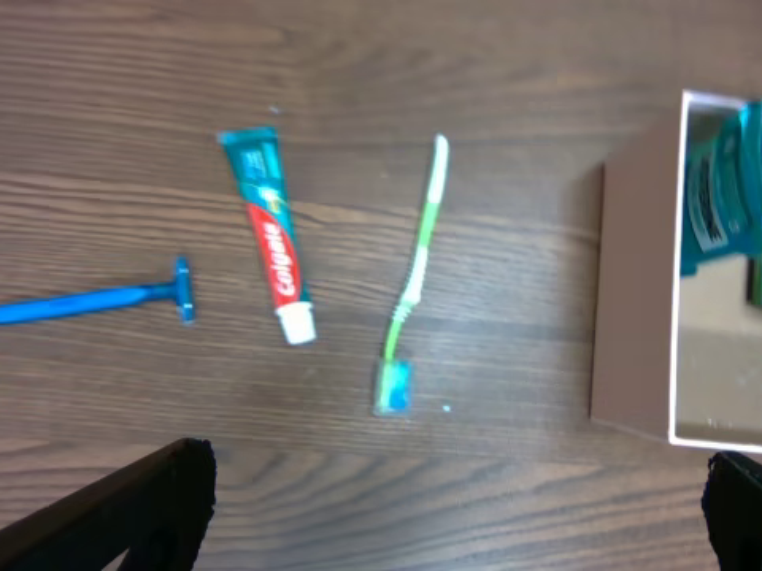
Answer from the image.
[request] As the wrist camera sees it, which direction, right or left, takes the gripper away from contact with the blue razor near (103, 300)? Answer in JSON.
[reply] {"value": "right"}
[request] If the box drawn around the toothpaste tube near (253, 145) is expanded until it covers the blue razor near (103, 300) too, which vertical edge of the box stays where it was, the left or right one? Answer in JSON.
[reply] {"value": "right"}
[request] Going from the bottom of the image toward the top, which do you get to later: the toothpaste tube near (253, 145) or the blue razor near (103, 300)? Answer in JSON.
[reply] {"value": "the toothpaste tube"}
